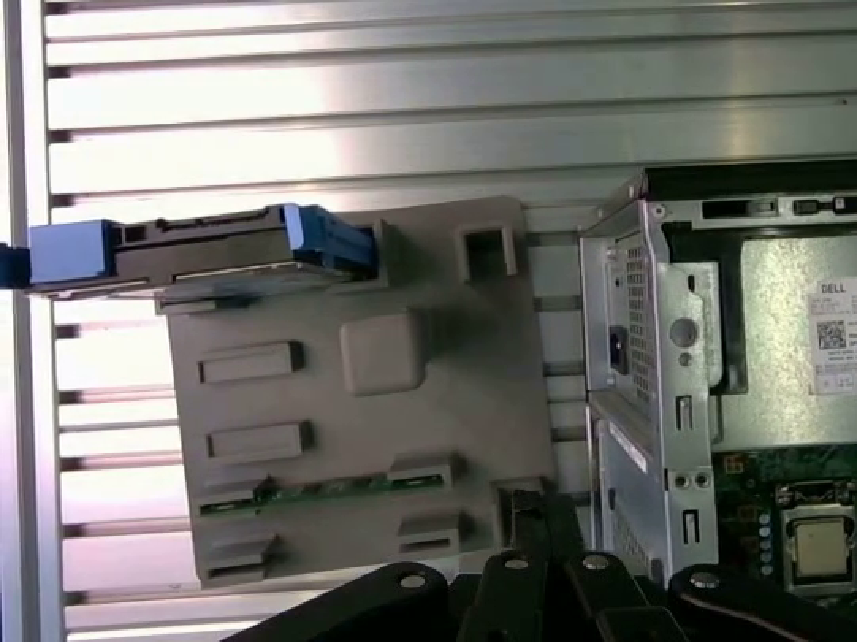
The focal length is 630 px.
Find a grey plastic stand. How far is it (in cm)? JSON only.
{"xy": [399, 381], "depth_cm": 23.5}
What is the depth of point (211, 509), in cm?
34.8
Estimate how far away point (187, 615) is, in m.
0.371
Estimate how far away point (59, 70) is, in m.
0.383
